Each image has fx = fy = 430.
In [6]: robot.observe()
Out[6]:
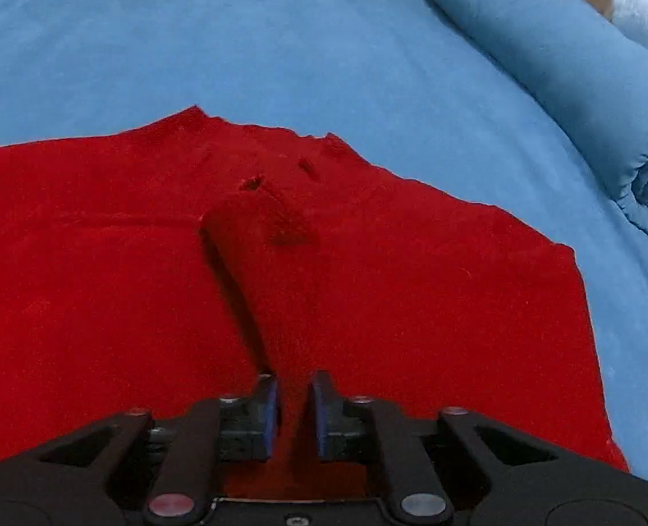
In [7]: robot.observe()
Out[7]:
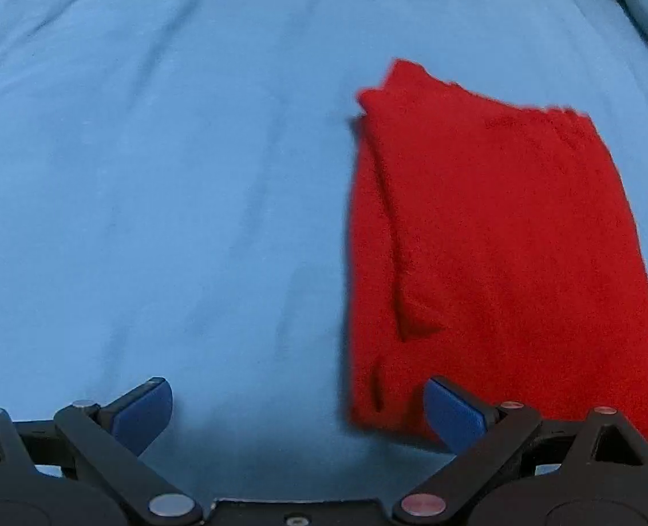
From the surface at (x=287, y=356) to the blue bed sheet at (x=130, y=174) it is 15cm.
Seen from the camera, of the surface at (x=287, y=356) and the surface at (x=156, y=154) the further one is the surface at (x=156, y=154).
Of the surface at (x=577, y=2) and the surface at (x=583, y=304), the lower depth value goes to the surface at (x=583, y=304).
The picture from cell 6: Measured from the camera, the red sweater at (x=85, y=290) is 16cm away.
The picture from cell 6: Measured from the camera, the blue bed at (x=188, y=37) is 36cm away.
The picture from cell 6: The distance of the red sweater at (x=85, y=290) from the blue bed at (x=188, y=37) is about 31cm.
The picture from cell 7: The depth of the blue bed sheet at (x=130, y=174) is 24cm.
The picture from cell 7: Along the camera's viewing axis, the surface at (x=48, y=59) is 28cm out.
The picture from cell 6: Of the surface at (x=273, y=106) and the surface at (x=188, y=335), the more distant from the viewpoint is the surface at (x=273, y=106).
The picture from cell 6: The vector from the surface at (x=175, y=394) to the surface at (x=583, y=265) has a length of 34cm.
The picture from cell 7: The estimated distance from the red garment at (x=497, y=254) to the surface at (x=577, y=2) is 74cm.
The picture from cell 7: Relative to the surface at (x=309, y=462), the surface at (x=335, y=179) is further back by 8cm.
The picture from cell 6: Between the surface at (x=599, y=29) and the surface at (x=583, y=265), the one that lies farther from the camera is the surface at (x=599, y=29).
